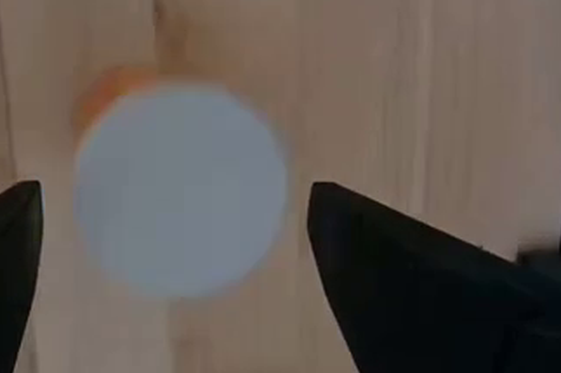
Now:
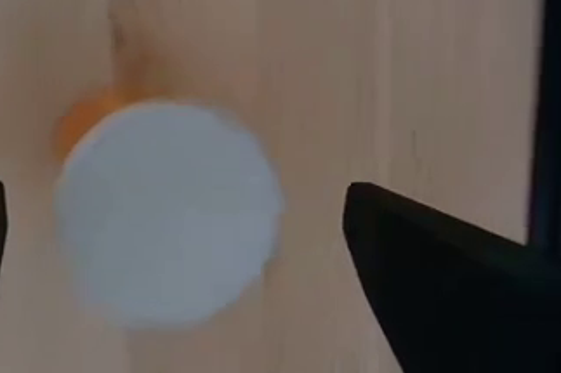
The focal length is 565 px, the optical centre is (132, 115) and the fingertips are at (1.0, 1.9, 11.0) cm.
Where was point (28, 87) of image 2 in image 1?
[70, 59]
